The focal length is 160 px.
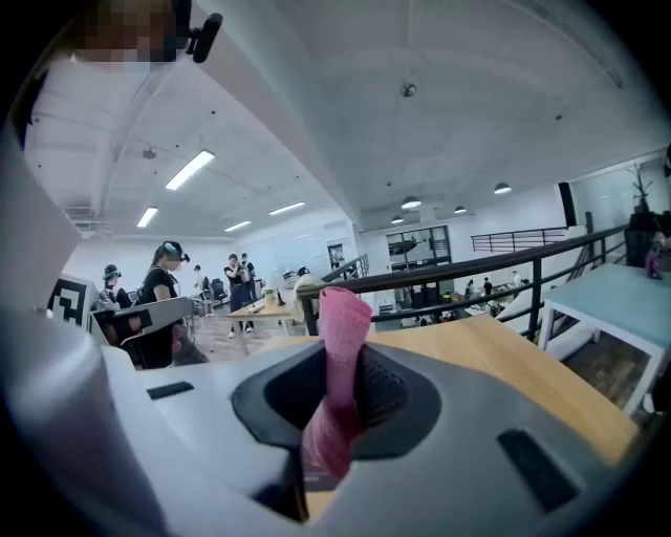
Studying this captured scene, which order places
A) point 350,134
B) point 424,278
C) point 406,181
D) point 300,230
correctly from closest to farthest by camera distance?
point 424,278 < point 350,134 < point 406,181 < point 300,230

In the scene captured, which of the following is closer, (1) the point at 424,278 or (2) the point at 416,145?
(1) the point at 424,278

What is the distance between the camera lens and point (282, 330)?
2621 mm

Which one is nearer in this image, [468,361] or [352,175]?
[468,361]

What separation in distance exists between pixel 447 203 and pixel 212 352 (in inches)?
329.00

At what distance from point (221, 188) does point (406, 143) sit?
4.657m

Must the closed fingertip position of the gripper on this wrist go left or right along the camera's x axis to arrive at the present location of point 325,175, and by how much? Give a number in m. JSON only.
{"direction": "left", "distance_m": 0.190}

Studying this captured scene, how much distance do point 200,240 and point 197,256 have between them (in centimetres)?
53.7

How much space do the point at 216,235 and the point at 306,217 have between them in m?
3.297

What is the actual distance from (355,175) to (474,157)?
11.143 feet

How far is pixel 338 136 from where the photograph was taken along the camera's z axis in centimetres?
257.6

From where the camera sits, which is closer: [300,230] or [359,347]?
[359,347]

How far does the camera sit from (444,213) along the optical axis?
19.280 feet

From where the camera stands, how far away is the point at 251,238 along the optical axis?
17.746ft

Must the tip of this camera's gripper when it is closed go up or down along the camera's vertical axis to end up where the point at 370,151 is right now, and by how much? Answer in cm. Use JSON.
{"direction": "up", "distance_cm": 253.7}

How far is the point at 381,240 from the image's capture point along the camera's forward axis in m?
6.719

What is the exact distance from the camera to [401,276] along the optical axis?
2.597 feet

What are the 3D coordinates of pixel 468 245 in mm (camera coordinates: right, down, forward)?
(5422, -665, 5672)

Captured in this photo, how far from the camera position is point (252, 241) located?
5.373m

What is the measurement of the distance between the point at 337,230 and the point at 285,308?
14.043ft

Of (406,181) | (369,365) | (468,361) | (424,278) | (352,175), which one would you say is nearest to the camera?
(369,365)

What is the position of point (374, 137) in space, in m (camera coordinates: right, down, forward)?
(0.676, -2.511, 2.684)

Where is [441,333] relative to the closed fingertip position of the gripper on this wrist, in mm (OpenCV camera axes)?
(452, 264, 488)

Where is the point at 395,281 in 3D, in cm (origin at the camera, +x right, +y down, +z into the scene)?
(28.3, 10.5, 79.2)

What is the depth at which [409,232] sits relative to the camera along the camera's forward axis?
6.406 meters

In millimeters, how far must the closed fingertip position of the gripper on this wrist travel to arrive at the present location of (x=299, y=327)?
2869

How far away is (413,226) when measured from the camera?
6.364 m
